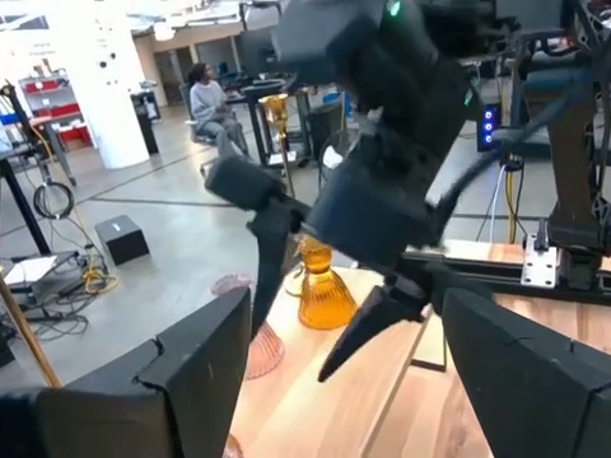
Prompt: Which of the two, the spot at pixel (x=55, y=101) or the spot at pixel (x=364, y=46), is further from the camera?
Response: spot at pixel (x=55, y=101)

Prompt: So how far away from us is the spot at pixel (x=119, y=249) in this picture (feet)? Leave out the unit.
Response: 10.3

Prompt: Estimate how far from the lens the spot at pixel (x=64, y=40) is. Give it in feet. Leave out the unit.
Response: 15.7

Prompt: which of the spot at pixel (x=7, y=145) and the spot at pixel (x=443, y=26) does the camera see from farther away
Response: spot at pixel (x=7, y=145)

